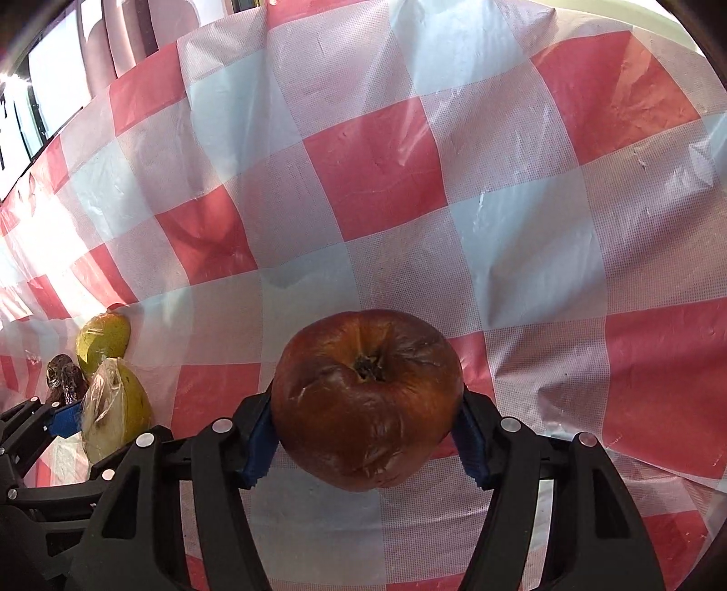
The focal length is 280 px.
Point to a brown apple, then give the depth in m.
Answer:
[368,400], 0.065 m

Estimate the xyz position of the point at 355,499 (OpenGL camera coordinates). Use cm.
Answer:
(-0.4, -8.1, -9.4)

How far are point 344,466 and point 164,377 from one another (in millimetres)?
141

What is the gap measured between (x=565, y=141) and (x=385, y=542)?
167mm

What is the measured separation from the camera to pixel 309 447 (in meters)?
0.066

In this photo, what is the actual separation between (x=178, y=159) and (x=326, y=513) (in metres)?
0.179

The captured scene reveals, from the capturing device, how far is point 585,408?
0.075 m

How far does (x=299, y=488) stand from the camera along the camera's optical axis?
0.098 meters

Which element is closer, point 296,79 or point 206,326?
point 296,79

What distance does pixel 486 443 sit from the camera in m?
0.066

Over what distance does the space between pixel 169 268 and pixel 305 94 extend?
0.137m

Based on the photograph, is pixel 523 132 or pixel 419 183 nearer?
pixel 523 132

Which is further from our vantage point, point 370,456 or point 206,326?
point 206,326

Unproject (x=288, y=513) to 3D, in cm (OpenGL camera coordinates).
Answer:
(-3.2, -8.9, -9.1)

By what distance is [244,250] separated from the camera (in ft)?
0.487

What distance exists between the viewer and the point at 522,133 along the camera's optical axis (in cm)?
7.9

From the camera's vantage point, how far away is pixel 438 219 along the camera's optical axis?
109 millimetres

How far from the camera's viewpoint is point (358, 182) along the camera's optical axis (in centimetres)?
11.8
